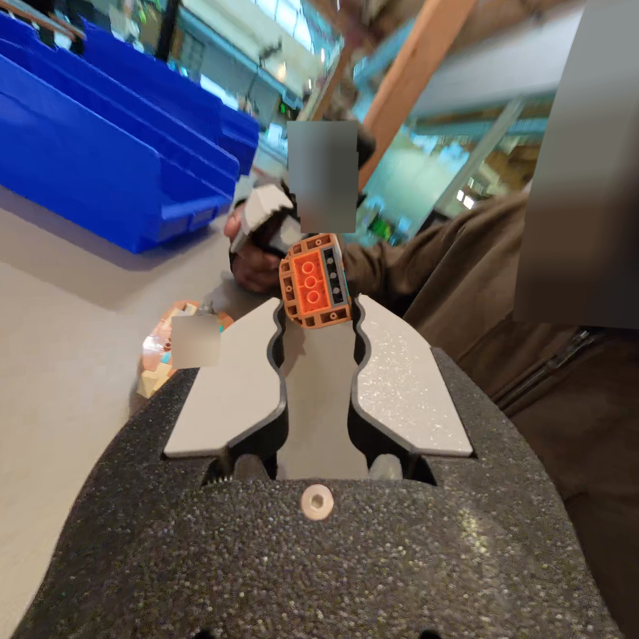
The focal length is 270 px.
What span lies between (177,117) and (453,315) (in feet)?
2.06

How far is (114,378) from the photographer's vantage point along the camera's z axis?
162 millimetres

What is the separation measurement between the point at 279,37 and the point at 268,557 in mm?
7011

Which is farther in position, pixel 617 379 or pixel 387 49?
pixel 387 49

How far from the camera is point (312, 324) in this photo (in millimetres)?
133

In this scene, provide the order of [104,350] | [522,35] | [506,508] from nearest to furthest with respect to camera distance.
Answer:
[506,508] → [104,350] → [522,35]

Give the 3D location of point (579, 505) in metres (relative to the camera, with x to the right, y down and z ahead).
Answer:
(0.184, 0.131, 0.189)

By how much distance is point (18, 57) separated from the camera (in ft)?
1.08

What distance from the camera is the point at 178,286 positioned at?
0.867ft

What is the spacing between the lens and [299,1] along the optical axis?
178.22 inches

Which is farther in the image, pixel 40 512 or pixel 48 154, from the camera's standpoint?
pixel 48 154

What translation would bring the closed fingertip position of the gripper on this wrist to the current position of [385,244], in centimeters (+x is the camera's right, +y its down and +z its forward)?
(12.4, -12.9, 35.4)

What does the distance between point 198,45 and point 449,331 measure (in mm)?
6895

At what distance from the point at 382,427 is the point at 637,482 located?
23.2 cm

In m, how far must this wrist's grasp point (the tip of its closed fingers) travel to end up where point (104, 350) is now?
0.14

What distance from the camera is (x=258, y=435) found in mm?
68

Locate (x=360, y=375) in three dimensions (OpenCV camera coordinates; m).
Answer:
(0.013, 0.017, 0.082)

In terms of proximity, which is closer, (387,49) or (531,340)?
(531,340)

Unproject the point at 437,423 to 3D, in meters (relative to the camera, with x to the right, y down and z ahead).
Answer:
(0.030, 0.027, 0.068)

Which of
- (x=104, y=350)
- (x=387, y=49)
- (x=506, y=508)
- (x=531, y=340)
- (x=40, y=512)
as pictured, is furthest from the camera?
(x=387, y=49)

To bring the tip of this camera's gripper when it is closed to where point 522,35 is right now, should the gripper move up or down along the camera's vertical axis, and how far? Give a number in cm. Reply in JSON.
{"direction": "up", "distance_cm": 278.2}

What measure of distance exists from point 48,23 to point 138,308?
9.914ft

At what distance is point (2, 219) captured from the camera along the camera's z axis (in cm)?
21.0

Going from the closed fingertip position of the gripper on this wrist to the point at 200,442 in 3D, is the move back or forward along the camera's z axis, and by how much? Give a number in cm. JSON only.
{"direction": "back", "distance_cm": 8.0}

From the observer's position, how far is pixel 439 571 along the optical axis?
0.04 meters

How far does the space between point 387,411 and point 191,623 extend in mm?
52

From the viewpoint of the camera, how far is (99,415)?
143 mm
